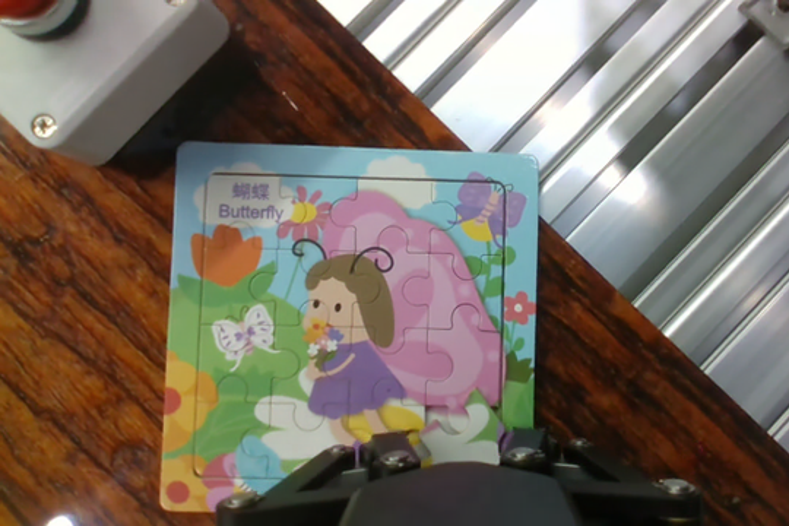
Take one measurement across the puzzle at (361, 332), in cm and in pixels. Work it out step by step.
Real size ≈ 14.7 cm
Edges: (169, 326), (533, 339)
Apparent size = sqrt((533 - 169)^2 + (339 - 326)^2) = 364 px
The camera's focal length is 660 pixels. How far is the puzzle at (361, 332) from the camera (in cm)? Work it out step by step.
Distance = focal length * real size / apparent size = 660 * 14.7 / 364 = 26.7 cm
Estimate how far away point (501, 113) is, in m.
0.281
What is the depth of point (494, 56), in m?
0.282
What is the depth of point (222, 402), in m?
0.266
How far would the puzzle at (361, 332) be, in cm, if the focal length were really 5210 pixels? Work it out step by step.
Distance = focal length * real size / apparent size = 5210 * 14.7 / 364 = 210.4 cm
